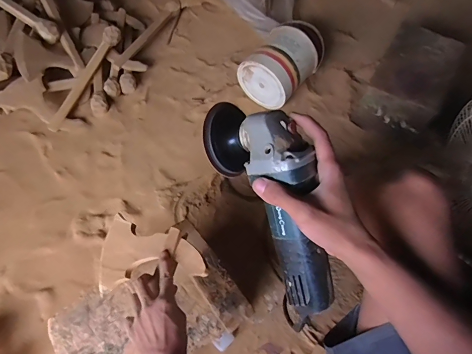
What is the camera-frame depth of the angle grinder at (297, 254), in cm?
40.7
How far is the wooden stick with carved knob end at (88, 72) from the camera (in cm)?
107.1
